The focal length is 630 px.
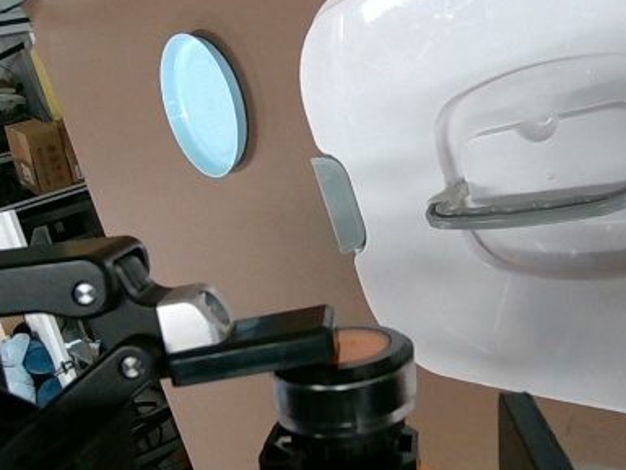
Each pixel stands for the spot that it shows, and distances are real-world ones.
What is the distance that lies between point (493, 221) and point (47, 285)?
0.178 metres

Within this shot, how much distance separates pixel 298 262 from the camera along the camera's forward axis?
777 mm

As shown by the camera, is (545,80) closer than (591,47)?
No

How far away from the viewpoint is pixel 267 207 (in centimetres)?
79.0

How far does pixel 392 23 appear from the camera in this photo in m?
0.315

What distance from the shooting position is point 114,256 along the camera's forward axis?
197 millimetres

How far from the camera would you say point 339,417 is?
191mm

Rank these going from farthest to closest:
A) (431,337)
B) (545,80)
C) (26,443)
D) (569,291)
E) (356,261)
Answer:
1. (356,261)
2. (431,337)
3. (569,291)
4. (545,80)
5. (26,443)

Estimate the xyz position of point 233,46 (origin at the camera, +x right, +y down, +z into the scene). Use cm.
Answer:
(-9.2, -21.9, 71.9)

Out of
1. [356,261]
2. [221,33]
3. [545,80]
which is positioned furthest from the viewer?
[221,33]

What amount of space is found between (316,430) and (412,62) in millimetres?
197

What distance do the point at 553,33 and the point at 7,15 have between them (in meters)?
1.336

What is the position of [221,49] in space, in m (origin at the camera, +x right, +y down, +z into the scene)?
(-0.108, -0.221, 0.740)

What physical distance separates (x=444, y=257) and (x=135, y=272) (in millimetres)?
200

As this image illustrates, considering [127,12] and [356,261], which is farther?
[127,12]

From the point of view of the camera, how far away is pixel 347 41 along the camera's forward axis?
1.135 feet

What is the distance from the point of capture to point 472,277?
343 millimetres

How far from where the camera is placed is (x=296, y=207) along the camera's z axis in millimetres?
735

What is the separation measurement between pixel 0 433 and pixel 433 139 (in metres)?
0.229

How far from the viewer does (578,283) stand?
29.1 centimetres

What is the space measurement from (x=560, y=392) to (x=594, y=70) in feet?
0.551

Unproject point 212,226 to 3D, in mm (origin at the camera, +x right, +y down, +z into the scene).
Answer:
(-146, -14, 935)

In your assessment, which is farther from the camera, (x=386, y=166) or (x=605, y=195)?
(x=386, y=166)
